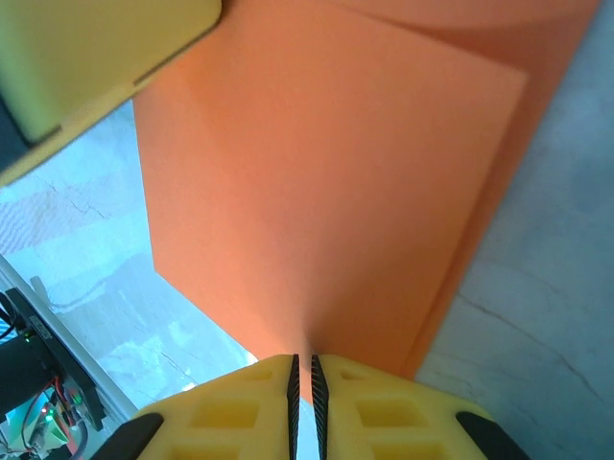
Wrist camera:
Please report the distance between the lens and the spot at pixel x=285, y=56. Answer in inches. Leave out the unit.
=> 2.5
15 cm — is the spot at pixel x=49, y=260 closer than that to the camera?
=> nope
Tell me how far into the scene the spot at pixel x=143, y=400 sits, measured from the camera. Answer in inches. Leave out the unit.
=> 9.0
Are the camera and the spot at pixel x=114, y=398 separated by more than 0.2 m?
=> yep
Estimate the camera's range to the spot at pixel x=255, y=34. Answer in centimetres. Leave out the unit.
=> 6.7
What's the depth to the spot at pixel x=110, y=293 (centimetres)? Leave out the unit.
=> 18.7
